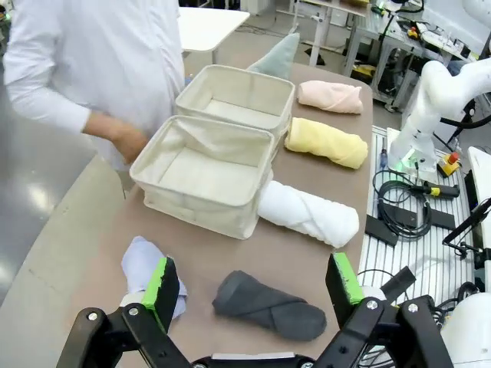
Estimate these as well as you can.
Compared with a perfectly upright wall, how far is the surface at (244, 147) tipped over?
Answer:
2 deg
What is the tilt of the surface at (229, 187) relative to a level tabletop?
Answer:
1 deg
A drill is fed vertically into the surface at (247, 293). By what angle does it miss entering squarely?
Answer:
2 deg
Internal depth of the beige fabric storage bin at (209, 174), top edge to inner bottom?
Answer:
12.5 cm
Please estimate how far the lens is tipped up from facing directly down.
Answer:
35 deg
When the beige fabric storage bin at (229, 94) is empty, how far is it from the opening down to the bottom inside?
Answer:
12.8 cm
